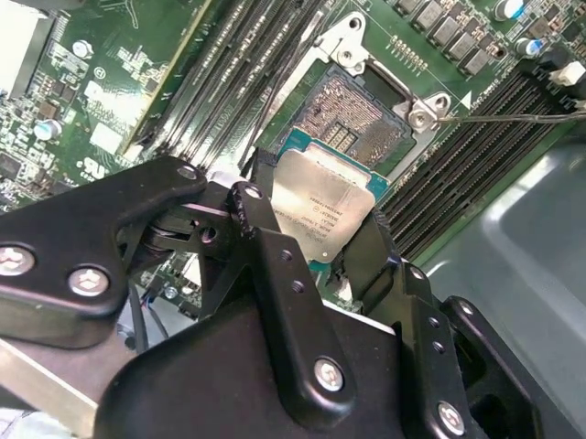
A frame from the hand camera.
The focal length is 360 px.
Distance between the cpu seen at [323, 204] and the open socket seen at [355, 105] please
A rough figure will do.
Answer: Somewhere around 6 cm.
Estimate depth: the cpu seen at [323, 204]. A rough figure will do.
Answer: 15 cm from the camera.
I need the actual distance from the spot at pixel [527, 141] to the spot at pixel [406, 185], not the on-screen one. A rough figure will do.
Answer: Straight line: 6 cm.
From this vantage point, how far off is the spot at pixel [527, 141]? A rough figure will do.
Answer: It's 18 cm away.
Estimate how far from the lens the open socket seen at [355, 105] is. A rough figure will do.
Answer: Estimated at 18 cm.
In the actual world, the spot at pixel [519, 319] is how far from the spot at pixel [500, 49]? A rough figure will do.
Answer: approx 12 cm
